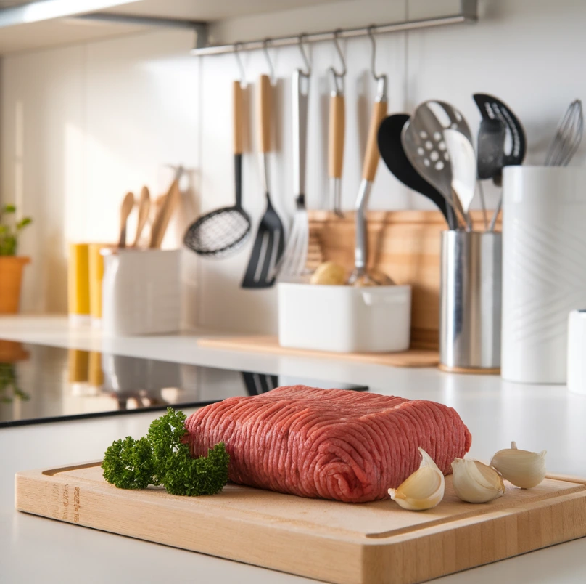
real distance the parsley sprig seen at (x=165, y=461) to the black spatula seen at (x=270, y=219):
109 centimetres.
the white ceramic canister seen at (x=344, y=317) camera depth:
205 centimetres.
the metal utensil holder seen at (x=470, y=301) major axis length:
16 centimetres.
